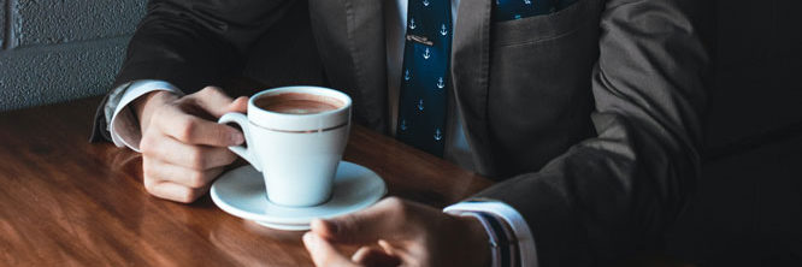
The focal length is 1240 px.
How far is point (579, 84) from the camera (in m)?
1.311
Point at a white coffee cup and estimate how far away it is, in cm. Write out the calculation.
Position in the image: (294, 142)
Opposite edges: (284, 87), (306, 206)
Apparent size = √((306 − 284)² + (206 − 87)²) = 121 px
True size ≈ 9.9 cm
Distance from the camera = focal length × true size ÷ apparent size = 1240 × 9.9 ÷ 121 = 101.5 cm
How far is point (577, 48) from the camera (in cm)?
127.2
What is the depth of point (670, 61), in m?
1.134
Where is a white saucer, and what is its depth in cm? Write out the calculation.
Position in the image: (273, 215)
Opposite edges: (212, 200), (385, 191)
Apparent size = √((385 − 212)² + (200 − 191)²) = 173 px
True size ≈ 14.7 cm
Distance from the camera = focal length × true size ÷ apparent size = 1240 × 14.7 ÷ 173 = 105.4 cm
